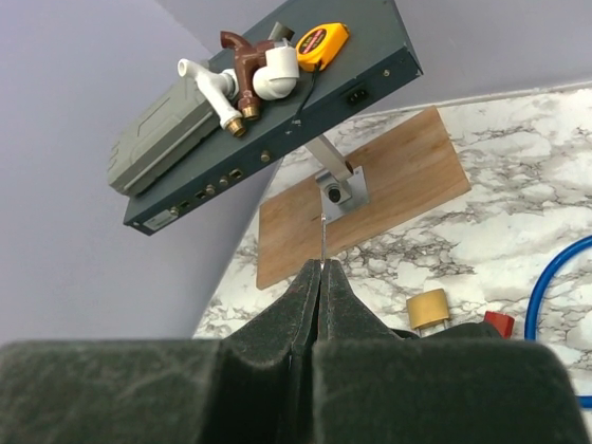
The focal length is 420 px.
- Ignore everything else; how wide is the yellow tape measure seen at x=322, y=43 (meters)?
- 0.067 meters.
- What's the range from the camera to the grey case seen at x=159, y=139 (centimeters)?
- 52.8 centimeters.
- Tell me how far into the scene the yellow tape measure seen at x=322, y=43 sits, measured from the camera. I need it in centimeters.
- 45.8 centimeters.
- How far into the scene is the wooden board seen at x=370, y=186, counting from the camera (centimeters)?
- 77.4 centimeters.
